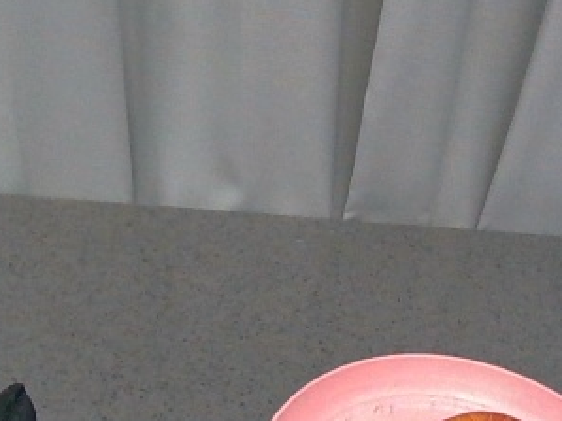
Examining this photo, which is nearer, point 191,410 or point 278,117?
point 191,410

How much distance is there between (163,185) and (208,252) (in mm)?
101

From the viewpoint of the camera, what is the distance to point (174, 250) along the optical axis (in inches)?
25.75

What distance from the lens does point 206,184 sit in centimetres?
71.5

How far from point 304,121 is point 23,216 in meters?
0.272

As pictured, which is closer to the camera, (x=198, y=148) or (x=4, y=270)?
(x=4, y=270)

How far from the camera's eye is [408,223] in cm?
71.8

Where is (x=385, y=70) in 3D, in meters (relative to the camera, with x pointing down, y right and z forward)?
(-0.113, 0.086, 0.629)

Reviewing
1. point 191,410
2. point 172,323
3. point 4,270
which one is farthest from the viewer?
point 4,270

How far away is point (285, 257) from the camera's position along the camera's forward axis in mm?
653

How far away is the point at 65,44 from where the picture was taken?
654 mm

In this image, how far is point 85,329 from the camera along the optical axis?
55.3cm

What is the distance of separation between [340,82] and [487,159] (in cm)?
15.2

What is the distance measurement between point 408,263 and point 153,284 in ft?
0.718

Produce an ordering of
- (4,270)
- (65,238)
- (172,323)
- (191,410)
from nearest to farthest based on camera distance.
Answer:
(191,410), (172,323), (4,270), (65,238)

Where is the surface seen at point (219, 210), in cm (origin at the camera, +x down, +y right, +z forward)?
(0.1, -5.9, 72.5)

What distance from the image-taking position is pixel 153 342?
21.40 inches

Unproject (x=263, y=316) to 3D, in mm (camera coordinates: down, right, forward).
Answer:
(82, -14, 578)

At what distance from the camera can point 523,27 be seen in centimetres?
63.2

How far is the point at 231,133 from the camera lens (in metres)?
0.686

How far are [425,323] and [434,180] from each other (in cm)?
16.7

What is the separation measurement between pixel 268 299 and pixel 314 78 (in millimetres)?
192

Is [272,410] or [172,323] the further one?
[172,323]
